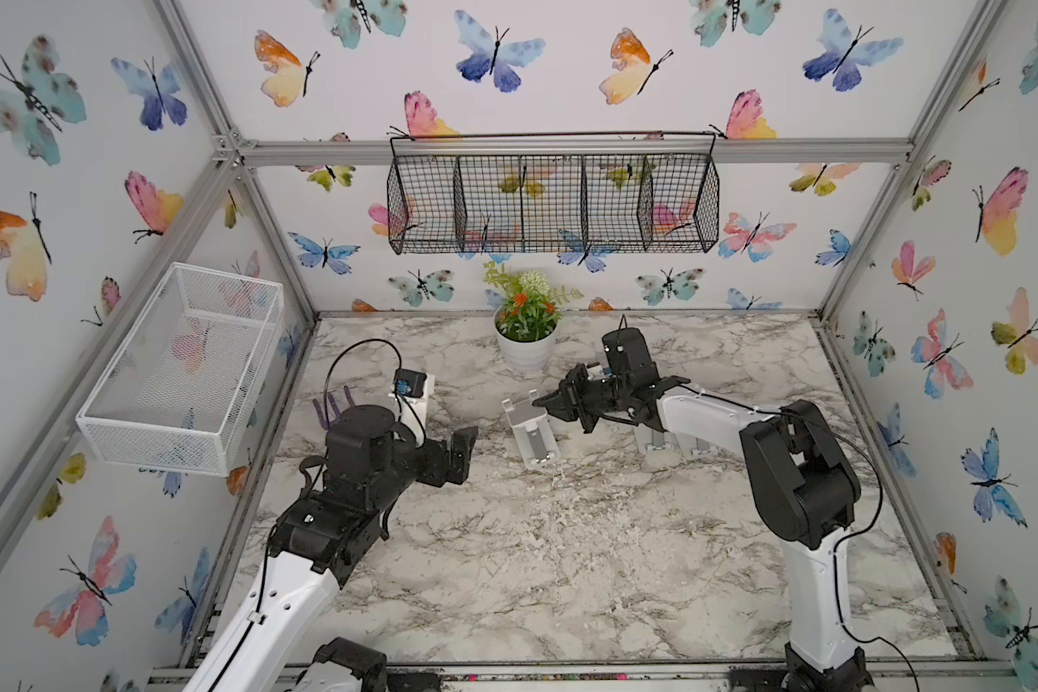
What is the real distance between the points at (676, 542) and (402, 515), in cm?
46.4
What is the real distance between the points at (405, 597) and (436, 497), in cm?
16.9
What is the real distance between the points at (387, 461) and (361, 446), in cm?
5.1
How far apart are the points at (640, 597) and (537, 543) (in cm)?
18.2
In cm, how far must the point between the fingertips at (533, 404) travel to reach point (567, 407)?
8.3
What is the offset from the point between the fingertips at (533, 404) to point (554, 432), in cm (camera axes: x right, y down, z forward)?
4.0, 6.0, 10.3
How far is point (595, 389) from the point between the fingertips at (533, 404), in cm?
12.8
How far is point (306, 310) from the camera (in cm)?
123.2
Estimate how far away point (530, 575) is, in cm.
87.2
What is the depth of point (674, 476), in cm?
98.7
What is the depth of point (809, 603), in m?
0.616
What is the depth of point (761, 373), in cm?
113.4
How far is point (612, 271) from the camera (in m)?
1.196
